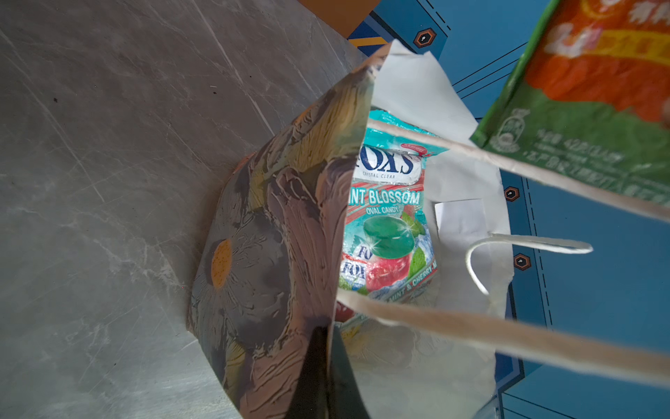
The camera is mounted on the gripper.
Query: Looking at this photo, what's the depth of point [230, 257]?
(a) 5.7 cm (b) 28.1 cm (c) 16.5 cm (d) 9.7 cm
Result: (c) 16.5 cm
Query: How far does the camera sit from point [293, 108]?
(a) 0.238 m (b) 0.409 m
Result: (b) 0.409 m
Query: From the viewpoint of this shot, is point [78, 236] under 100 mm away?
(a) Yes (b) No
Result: (b) No
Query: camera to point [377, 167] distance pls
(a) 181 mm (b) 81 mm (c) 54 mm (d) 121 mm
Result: (a) 181 mm
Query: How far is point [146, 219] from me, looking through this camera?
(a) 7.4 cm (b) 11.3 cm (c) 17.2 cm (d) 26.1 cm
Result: (d) 26.1 cm
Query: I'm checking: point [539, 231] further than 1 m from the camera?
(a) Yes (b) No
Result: (b) No
